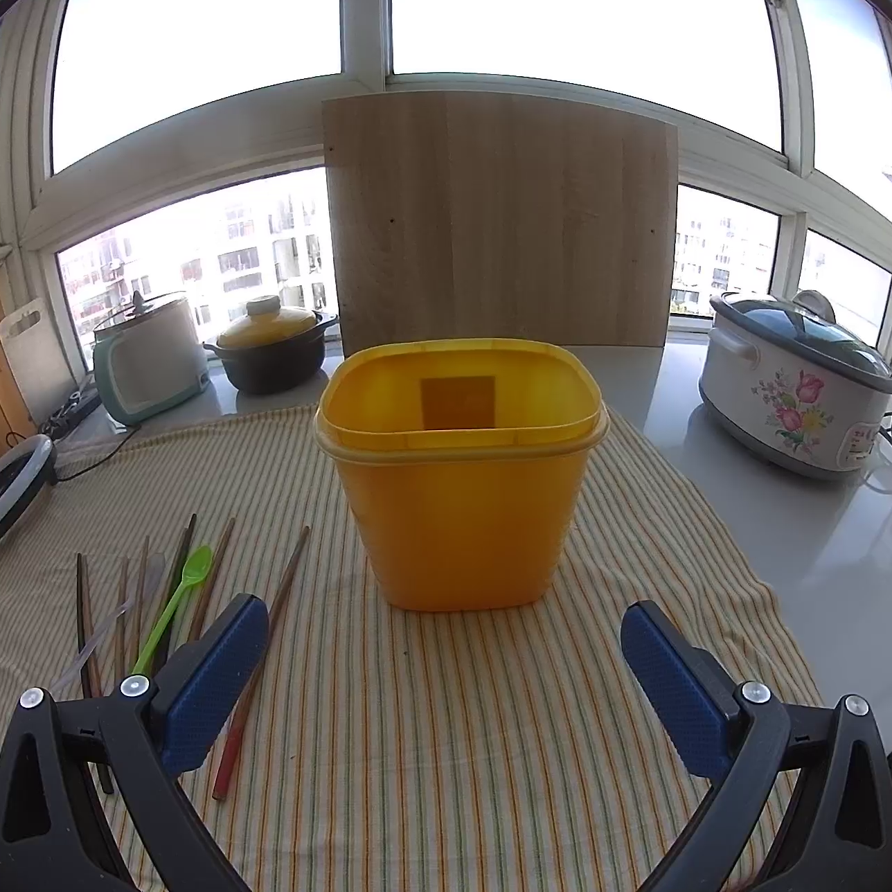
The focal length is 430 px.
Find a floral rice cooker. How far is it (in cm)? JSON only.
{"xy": [786, 380], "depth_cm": 31.5}
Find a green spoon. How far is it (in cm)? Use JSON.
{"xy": [197, 565], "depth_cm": 29.3}
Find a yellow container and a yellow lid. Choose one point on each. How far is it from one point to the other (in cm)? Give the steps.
Yellow container: at (459, 446), depth ≈ 17.6 cm
Yellow lid: at (266, 324), depth ≈ 51.0 cm
Difference across the image ≈ 30.4 cm
Depth difference = 51.0 - 17.6 = 33.4 cm
Straight-line distance = √(difference across the image² + depth difference²) = √(30.4² + 33.4²) = 45.2 cm
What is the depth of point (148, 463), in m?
0.42
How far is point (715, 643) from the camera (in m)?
0.22
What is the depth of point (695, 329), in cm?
73.5
